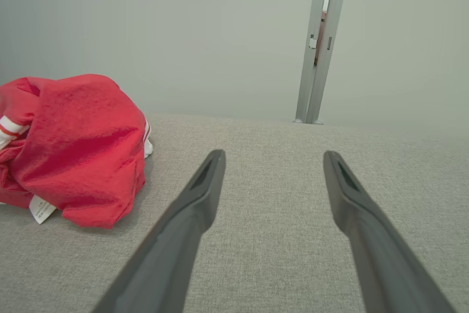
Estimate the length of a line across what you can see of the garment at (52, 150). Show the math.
Real size ≈ 14.6 cm
Edge pixels: (41, 223), (64, 78)
Size in the image = sqrt((64 - 41)^2 + (223 - 78)^2) = 147 px
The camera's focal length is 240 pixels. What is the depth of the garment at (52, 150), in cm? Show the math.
Depth = focal length * real size / size in the image = 240 * 14.6 / 147 = 23.8 cm
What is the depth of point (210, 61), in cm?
71.6
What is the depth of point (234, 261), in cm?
21.6
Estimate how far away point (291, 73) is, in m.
0.73
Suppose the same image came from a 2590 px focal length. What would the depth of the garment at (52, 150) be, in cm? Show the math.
Depth = focal length * real size / size in the image = 2590 * 14.6 / 147 = 257.2 cm
